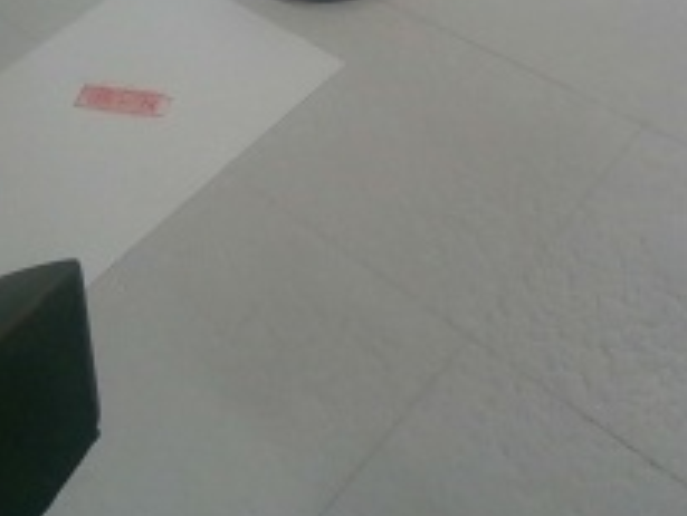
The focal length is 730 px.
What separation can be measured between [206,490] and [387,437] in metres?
0.05

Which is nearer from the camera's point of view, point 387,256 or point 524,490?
point 524,490

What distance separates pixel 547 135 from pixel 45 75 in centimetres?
18.3

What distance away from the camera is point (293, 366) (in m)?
0.20

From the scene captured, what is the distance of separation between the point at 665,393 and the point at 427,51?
0.456 ft

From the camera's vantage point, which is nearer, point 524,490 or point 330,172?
point 524,490

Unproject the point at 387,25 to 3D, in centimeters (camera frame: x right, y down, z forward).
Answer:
(1.6, -8.5, 26.2)

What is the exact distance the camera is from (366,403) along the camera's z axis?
0.619 feet

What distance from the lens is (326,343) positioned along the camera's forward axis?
199 mm

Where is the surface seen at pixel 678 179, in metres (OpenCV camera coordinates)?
(0.100, -0.023, 0.210)

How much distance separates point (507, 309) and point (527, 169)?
49 millimetres

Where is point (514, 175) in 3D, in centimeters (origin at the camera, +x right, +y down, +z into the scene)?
(5.2, -2.5, 21.9)

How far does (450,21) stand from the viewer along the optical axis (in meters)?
0.26

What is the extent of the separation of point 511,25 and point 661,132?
68 mm

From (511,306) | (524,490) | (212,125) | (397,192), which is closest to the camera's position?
(524,490)

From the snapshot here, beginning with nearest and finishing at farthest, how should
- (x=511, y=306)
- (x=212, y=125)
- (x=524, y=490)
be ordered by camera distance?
(x=524, y=490) → (x=511, y=306) → (x=212, y=125)

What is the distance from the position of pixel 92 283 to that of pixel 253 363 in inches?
2.30

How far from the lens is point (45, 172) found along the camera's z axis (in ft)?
0.81

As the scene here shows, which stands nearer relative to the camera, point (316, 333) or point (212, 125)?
point (316, 333)

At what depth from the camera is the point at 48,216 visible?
9.34 inches

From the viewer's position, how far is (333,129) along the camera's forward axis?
0.786ft

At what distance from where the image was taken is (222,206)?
22.9 centimetres

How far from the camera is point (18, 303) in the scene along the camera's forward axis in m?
0.08
